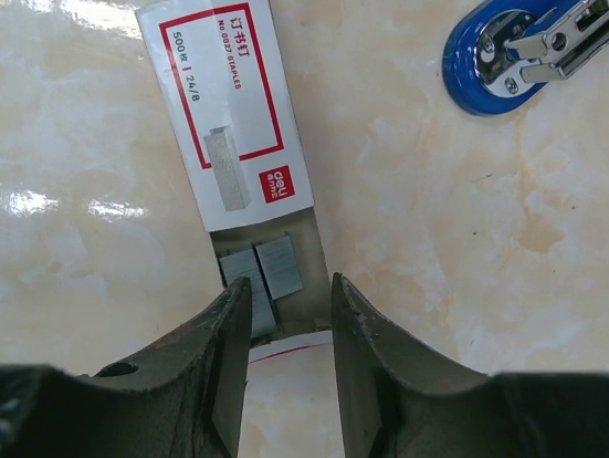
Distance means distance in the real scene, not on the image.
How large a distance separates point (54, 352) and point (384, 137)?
14.3 centimetres

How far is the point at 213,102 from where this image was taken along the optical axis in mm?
128

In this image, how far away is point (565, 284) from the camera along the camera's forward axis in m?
0.190

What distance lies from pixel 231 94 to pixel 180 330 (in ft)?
0.230

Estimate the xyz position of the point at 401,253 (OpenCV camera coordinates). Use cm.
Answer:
(3.8, 1.0, 17.1)

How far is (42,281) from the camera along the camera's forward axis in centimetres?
14.9

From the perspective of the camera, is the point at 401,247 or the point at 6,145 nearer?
the point at 6,145

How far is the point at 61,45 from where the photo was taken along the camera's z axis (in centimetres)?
13.1

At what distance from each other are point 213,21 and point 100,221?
7.6 cm

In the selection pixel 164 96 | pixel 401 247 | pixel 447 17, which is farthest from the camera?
pixel 401 247

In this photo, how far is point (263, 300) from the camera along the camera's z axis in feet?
0.519

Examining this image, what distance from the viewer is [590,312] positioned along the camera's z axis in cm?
19.7

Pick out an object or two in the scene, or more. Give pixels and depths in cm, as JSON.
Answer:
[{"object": "red-and-white staple box", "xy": [226, 115], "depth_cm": 12.9}]

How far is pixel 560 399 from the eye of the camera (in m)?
0.033

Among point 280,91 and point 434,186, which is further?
point 434,186

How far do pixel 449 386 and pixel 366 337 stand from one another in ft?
0.098

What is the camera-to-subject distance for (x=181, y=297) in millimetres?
160

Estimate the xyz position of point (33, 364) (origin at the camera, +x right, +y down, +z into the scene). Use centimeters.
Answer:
(-9.9, 5.0, 15.6)
